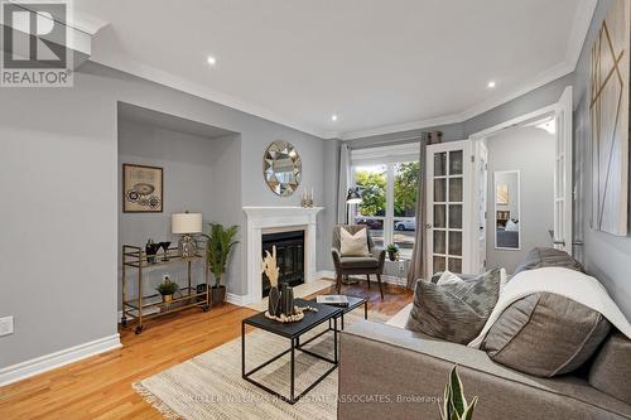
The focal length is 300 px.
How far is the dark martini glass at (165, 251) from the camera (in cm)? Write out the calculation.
Edge pixels: (166, 241), (166, 261)
True span: about 22.2 cm
Span in the image = 261 - 241 = 20 px
Distance from the camera = focal length * true span / span in the image = 300 * 22.2 / 20 = 333.0 cm
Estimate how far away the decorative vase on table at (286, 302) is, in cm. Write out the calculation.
Edge pixels: (286, 284), (288, 316)
True span: about 22.3 cm
Span in the image = sqrt((288 - 286)^2 + (316 - 284)^2) = 32 px
Distance from the camera = focal length * true span / span in the image = 300 * 22.3 / 32 = 209.1 cm
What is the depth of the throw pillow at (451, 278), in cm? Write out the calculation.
Edge pixels: (436, 283), (464, 281)
True span: about 17.1 cm
Span in the image = sqrt((464 - 436)^2 + (283 - 281)^2) = 28 px
Distance from the camera = focal length * true span / span in the image = 300 * 17.1 / 28 = 183.2 cm
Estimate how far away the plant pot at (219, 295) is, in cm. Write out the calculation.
Edge pixels: (218, 286), (218, 306)
True span: about 24.8 cm
Span in the image = 306 - 286 = 20 px
Distance from the camera = focal length * true span / span in the image = 300 * 24.8 / 20 = 372.0 cm
